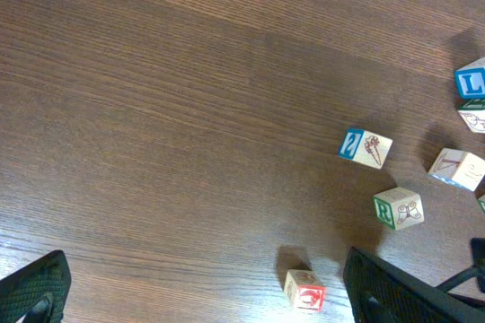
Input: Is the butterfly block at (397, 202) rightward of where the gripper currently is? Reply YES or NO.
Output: YES.
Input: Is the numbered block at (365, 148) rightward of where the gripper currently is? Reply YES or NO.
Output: YES.
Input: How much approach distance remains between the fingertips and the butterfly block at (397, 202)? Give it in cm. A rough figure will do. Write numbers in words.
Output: Seventeen centimetres.
